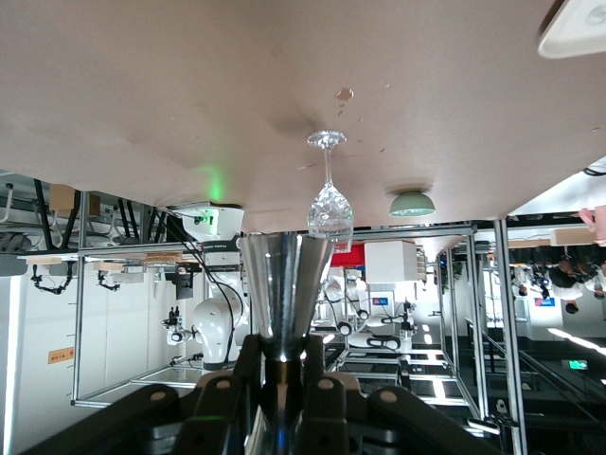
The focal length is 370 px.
(1) i need the depth for the spot at pixel (391, 415)
[a] 6 centimetres
[b] 10 centimetres
Solution: [b]
(2) Would the spot at pixel (56, 172) be farther from the viewpoint than the spot at pixel (563, 208)?
[a] Yes
[b] No
Solution: [b]
(3) Distance of the spot at pixel (262, 69) from the lens?
[a] 183 centimetres
[b] 20 centimetres
[c] 87 centimetres
[d] 41 centimetres
Solution: [d]
(4) Depth reading at the spot at pixel (556, 139)?
[a] 41 centimetres
[b] 16 centimetres
[c] 66 centimetres
[d] 25 centimetres
Solution: [c]
(5) Checking: how far is the spot at pixel (418, 192) from my camera right now?
[a] 208 centimetres
[b] 106 centimetres
Solution: [b]
(6) does the camera sit more than 33 centimetres from the spot at pixel (292, 285)
[a] Yes
[b] No
Solution: [b]
(7) Estimate the real-world distance between the spot at pixel (56, 172) and the spot at pixel (563, 208).
[a] 167 centimetres
[b] 773 centimetres
[c] 359 centimetres
[d] 1663 centimetres
Solution: [a]
